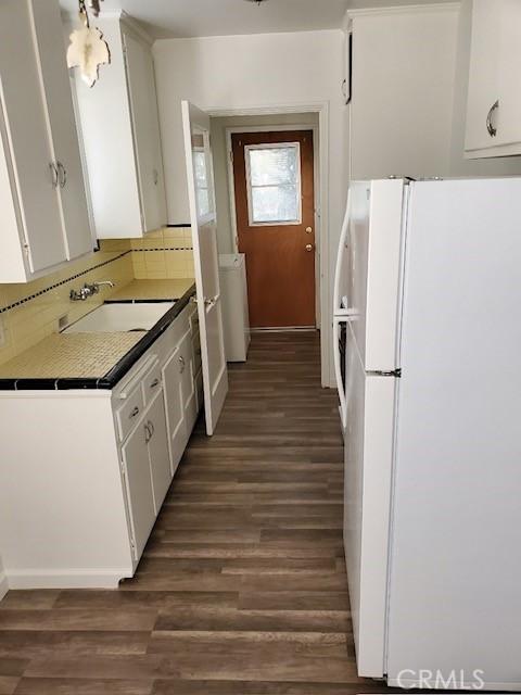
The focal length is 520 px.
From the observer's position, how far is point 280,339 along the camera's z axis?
213 inches

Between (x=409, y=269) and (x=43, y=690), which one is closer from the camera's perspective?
(x=409, y=269)

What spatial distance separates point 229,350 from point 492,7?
330cm

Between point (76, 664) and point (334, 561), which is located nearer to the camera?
point (76, 664)

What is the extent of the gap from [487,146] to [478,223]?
905 mm

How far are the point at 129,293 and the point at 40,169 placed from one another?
4.81 ft

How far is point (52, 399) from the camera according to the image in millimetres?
2010

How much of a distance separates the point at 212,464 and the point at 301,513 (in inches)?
27.6

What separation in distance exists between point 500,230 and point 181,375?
2.19m

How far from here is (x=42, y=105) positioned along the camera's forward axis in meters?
2.06

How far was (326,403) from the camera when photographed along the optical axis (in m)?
3.85

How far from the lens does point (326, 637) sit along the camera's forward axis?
1.93 meters

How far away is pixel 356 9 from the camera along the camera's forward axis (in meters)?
3.09

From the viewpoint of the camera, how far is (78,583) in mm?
2217

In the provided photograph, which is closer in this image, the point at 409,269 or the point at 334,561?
the point at 409,269

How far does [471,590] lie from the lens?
5.19 feet

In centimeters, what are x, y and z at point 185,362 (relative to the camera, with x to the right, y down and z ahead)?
(-47, 9, 324)

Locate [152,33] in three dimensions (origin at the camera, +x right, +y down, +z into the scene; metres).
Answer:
(-0.70, -2.03, 3.39)

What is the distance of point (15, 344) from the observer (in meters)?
2.31

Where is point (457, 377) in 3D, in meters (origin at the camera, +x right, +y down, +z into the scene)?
(0.53, 0.08, 1.40)

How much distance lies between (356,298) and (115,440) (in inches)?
42.5

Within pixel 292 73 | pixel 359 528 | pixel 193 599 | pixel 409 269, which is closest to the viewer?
pixel 409 269

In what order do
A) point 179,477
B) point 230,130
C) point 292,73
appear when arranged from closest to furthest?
point 179,477
point 292,73
point 230,130
